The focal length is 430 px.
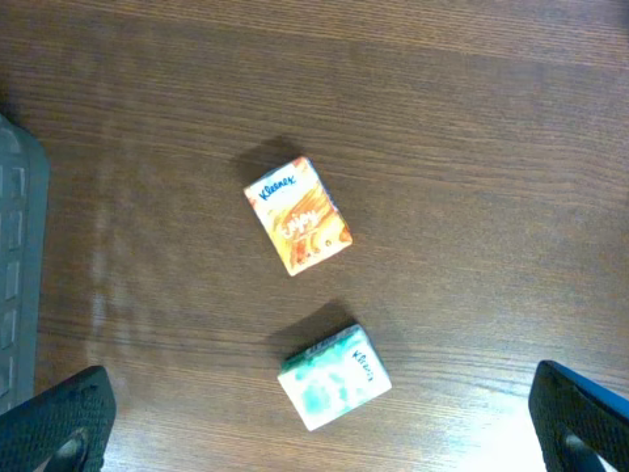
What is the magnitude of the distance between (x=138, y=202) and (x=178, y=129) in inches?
2.68

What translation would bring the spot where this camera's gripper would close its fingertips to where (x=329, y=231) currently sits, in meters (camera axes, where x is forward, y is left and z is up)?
(0.220, -0.010, 0.037)

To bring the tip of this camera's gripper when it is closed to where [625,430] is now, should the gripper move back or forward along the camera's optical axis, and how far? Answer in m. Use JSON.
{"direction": "back", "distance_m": 0.030}

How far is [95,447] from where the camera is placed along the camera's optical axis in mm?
89

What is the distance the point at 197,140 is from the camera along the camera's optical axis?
341mm

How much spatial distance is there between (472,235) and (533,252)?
5.1 cm

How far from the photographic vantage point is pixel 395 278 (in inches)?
13.51

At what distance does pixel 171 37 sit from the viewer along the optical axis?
1.097 ft

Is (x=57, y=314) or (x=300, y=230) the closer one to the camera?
(x=300, y=230)

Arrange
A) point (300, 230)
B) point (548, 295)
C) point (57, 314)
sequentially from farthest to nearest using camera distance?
point (57, 314) > point (548, 295) > point (300, 230)

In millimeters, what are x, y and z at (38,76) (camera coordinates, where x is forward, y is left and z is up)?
(343, 221, 127)

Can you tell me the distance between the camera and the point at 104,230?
0.352 m

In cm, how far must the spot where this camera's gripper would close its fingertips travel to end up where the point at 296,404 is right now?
25.3

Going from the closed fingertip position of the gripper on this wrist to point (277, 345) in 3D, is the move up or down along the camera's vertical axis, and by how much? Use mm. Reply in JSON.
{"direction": "down", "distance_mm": 57}

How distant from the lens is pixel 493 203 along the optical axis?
0.332m

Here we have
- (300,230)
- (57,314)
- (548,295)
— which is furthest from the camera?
(57,314)

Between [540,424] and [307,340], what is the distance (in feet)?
0.890

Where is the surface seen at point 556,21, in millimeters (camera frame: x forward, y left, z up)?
(316, -184, 163)

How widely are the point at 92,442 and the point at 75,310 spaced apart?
314mm

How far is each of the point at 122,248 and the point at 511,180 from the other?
1.044 ft

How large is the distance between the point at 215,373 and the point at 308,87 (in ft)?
0.807

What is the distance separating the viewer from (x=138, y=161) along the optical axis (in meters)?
0.345

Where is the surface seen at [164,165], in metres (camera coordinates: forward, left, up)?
(0.345, 0.120, 0.056)

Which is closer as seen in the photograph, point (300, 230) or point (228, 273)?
point (300, 230)

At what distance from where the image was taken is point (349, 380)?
0.325 meters

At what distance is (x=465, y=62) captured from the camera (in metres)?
0.323
